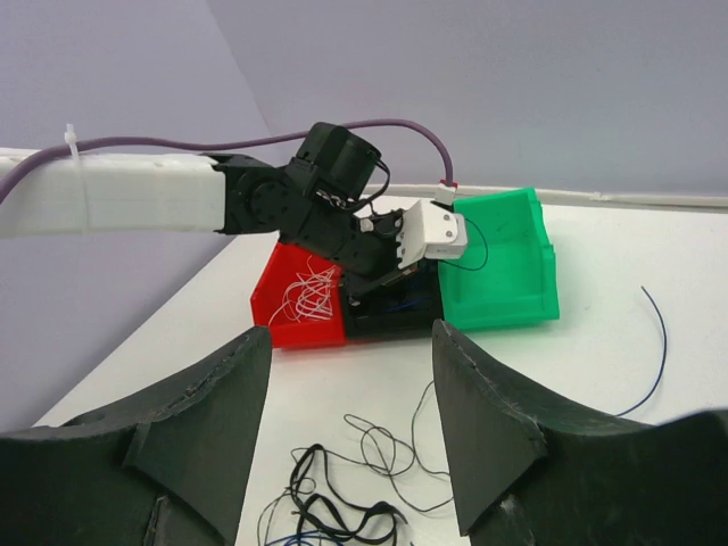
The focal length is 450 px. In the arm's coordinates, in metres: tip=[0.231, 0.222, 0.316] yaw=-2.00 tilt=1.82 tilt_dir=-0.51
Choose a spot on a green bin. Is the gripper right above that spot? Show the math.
Green bin: pixel (506, 302)
Where the gripper would land: below the image
Gap right in the image ≈ 0.084 m
Gap up in the image ≈ 0.265 m
Image right, in the arm's axes = (cos(yaw), sin(yaw)) = (cos(-2.00), sin(-2.00)) = (-0.416, -0.909)
Image up, in the arm's axes = (-sin(yaw), cos(yaw)) = (0.909, -0.416)
Move = gap right · image right + gap up · image up = 0.084 · (-0.416, -0.909) + 0.265 · (0.909, -0.416) = (0.206, -0.187) m
New position = tip + move = (0.231, 0.222) + (0.206, -0.187) = (0.437, 0.035) m
Length of the move = √(0.206² + (-0.187)²) = 0.278 m
Lined up (within 0.02 m)? 0.278 ≥ 0.02, so no
